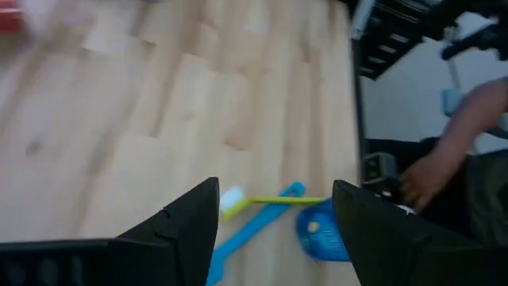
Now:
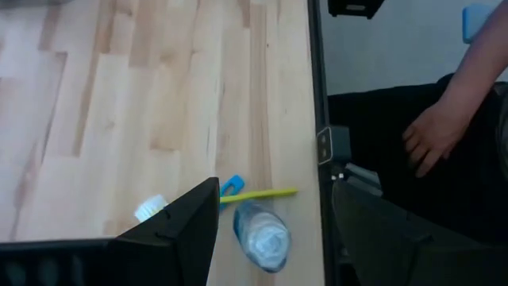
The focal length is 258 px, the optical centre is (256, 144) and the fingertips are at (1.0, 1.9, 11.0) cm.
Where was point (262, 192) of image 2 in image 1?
[319, 198]
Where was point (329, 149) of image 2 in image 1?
[379, 171]
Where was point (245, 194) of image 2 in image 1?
[306, 198]
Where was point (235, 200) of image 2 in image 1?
[296, 202]
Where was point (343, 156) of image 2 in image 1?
[392, 177]
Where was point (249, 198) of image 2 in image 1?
[309, 202]
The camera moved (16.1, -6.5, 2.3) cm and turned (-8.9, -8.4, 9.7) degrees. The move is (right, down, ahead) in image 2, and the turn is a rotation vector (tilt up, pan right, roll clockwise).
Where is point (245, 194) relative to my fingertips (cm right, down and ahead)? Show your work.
Match in image 1: (306, 198)
Lens distortion: small
Corrected for the turn = (306, 198) rotated by (8.9, 8.4, -9.7) degrees = (351, 146)
Parallax in x = 351 - 245 = 106 px
Pixels from centre = 351 - 256 = 95 px
Depth = (focal length · move right - pixels from centre · move ahead) / parallax = (258 · 16.1 - 95 · 2.3) / 106 = (4153.8 - 218.5) / 106 = 3935.3 / 106 = 37.1 cm
Right of the camera = (x - centre x) · depth / focal length = (245 - 256) · 37.1 / 258 = -1.6 cm
Down from the camera = (y - centre y) · depth / focal length = (194 - 144) · 37.1 / 258 = 7.2 cm
Offset = (right, down, depth) - fingertips = (-1.6, 7.2, 37.1) - (1.0, 1.9, 11.0) = (-2.6, 5.3, 26.1) cm
Between the fingers? no
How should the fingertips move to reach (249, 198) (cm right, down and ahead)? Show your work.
Match in image 1: (309, 202)
Lens distortion: small
Corrected for the turn = (309, 202) rotated by (8.9, 8.4, -9.7) degrees = (354, 150)
Parallax in x = 354 - 249 = 105 px
Pixels from centre = 354 - 256 = 98 px
Depth = (focal length · move right - pixels from centre · move ahead) / parallax = (258 · 16.1 - 98 · 2.3) / 105 = (4153.8 - 225.4) / 105 = 3928.4 / 105 = 37.4 cm
Right of the camera = (x - centre x) · depth / focal length = (249 - 256) · 37.4 / 258 = -1.0 cm
Down from the camera = (y - centre y) · depth / focal length = (198 - 144) · 37.4 / 258 = 7.8 cm
Offset = (right, down, depth) - fingertips = (-1.0, 7.8, 37.4) - (1.0, 1.9, 11.0) = (-2.0, 5.9, 26.4) cm
Between the fingers? no
